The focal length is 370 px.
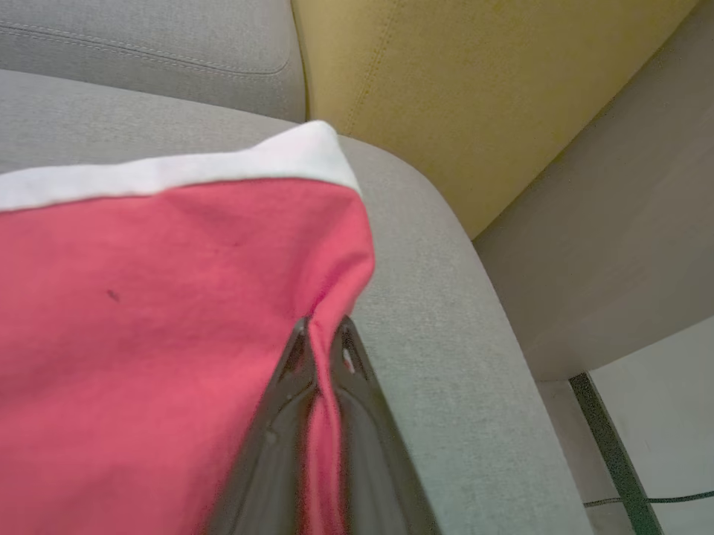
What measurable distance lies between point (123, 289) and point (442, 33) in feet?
1.128

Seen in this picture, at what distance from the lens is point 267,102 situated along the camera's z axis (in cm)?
42.0

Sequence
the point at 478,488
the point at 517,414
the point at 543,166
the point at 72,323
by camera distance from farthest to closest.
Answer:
the point at 543,166, the point at 517,414, the point at 478,488, the point at 72,323

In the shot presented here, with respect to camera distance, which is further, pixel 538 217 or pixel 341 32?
pixel 538 217

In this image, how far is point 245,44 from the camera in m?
0.422

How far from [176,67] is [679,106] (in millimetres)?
501

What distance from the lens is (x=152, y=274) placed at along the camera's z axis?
0.150 meters

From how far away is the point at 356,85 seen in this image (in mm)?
393

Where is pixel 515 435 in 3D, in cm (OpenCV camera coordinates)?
(8.6, 9.2, 20.1)

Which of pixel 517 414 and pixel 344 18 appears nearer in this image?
pixel 517 414

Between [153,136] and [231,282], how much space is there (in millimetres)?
149

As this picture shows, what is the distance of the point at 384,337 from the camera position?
0.200 m

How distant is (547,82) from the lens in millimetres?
404

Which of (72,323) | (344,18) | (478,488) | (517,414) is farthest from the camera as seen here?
(344,18)

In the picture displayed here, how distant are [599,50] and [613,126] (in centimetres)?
9.5

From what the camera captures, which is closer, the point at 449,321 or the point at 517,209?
the point at 449,321

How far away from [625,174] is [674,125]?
6.0cm

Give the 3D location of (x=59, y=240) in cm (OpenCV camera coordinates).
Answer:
(-13.0, -1.2, 14.8)

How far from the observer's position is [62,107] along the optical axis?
0.224 metres

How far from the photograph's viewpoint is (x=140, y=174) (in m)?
0.181

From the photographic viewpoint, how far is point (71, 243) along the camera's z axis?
148 mm

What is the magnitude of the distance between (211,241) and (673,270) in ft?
1.532

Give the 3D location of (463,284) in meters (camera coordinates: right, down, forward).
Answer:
(0.076, 0.013, 0.273)
